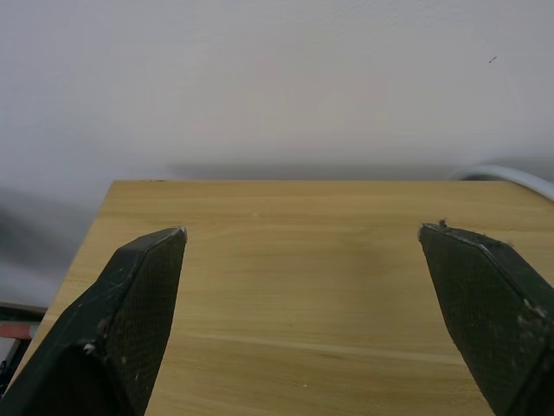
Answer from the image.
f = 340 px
> how much behind the surface at x=164, y=316 is the surface at x=310, y=139
Answer in centimeters.
15.0 cm
> Which one is farther, camera-wise: the surface at x=236, y=48 or the surface at x=209, y=134?
the surface at x=209, y=134
> How much more distant from the viewpoint is the surface at x=314, y=158 than the surface at x=513, y=74, in centimeters?
6.3 cm
> Compute the depth of the surface at x=192, y=159 in camera coordinates. Answer in centimeters.
26.5 cm
